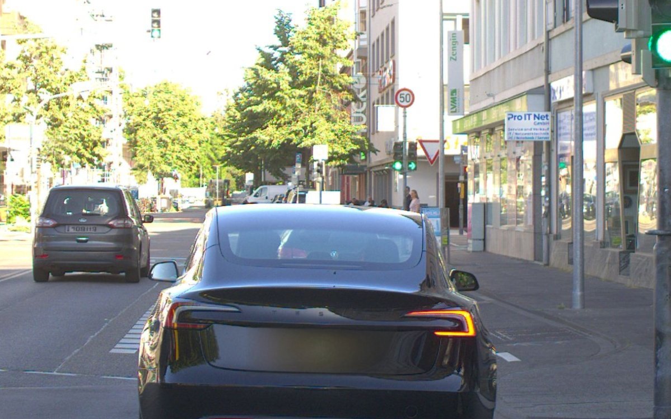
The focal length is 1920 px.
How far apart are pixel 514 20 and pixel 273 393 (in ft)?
136

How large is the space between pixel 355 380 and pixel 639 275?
2476cm

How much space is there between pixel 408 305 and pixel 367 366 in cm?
35

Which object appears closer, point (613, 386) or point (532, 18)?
point (613, 386)

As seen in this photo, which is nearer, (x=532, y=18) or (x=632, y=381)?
(x=632, y=381)

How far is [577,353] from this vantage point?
63.5 feet

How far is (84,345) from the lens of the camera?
19722mm

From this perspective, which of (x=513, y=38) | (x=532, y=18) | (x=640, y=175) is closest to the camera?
(x=640, y=175)

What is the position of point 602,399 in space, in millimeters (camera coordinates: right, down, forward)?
(2072, 1459, 14935)

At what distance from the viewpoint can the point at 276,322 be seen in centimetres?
890

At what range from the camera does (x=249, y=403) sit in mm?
8916

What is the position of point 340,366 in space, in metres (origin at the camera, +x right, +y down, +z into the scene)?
(0.02, 0.73, 8.93)

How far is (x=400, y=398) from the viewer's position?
29.3 ft

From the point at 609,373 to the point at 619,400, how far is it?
6.19 feet

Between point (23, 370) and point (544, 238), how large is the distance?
28946 millimetres

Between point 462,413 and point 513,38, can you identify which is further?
point 513,38

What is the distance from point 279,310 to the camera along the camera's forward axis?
29.6 feet

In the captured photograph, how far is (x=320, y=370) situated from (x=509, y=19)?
43.5 m

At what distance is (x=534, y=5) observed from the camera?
46.4 m

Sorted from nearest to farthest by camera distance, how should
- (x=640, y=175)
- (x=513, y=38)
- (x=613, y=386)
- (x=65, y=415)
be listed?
(x=65, y=415)
(x=613, y=386)
(x=640, y=175)
(x=513, y=38)

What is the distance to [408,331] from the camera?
895 centimetres

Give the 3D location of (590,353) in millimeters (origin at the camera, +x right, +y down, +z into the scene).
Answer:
(2553, 1436, 19278)

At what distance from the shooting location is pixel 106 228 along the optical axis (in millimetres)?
32394
